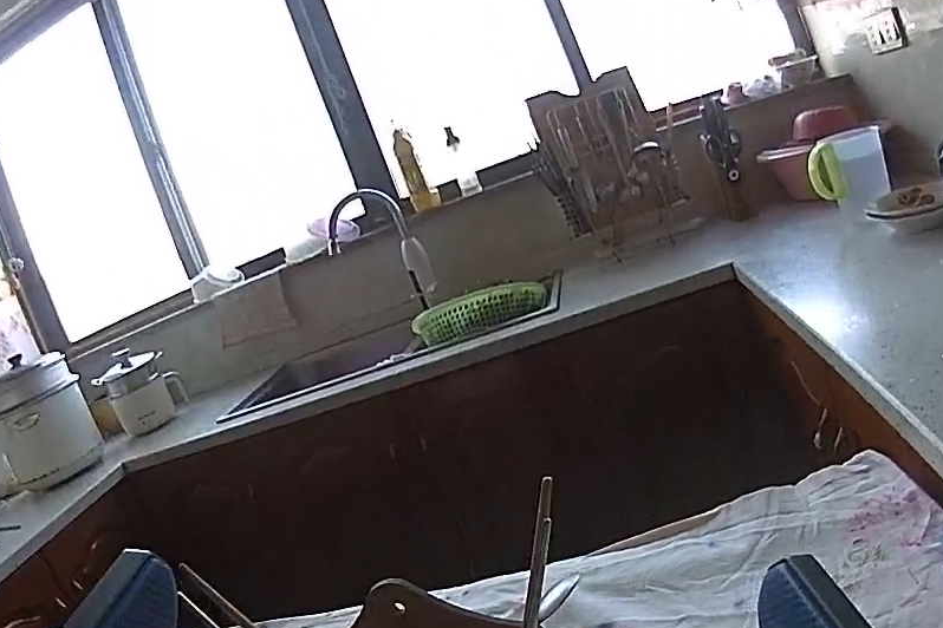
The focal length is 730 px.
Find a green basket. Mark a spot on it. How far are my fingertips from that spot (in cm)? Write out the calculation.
Where the fingertips would meet: pixel (466, 547), depth ≈ 12.9 cm
Green basket: pixel (489, 309), depth ≈ 153.5 cm
Forward = object depth − fingertip depth = 153.5 − 12.9 = 140.6 cm
Right of the fingertips ≈ 6.0 cm
Down from the fingertips ≈ -11.6 cm
Straight-line distance = √(forward² + right² + down²) = √(140.6² + 6.0² + (-11.6)²) = 141.2 cm
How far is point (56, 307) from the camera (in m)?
2.35
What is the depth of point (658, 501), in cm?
148.4
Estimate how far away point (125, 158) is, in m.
2.19
